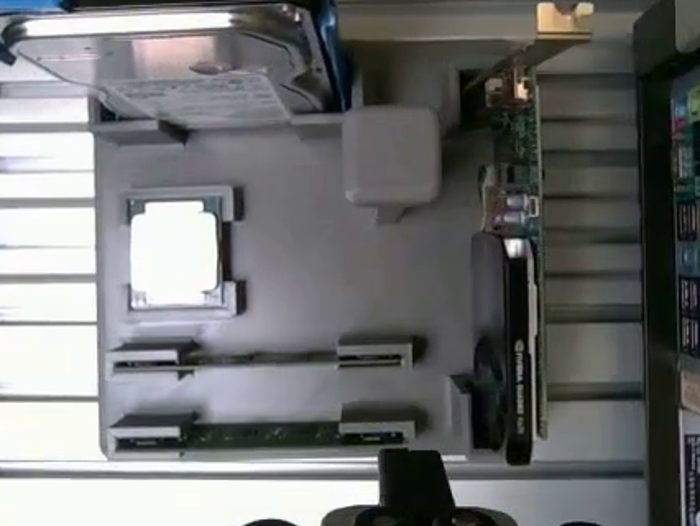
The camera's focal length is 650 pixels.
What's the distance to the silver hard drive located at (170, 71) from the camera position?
Roughly 22.2 cm from the viewpoint.
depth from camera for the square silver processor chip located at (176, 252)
It's 31.7 cm away.
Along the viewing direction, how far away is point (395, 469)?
I'd say 14.1 cm.
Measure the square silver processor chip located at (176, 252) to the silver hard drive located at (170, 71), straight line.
About 11.5 cm apart.
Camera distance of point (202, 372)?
The camera is 33.2 cm from point (202, 372).
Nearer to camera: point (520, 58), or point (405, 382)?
I'd say point (520, 58).
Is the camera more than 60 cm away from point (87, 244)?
No
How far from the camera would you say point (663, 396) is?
31.3 cm from the camera.
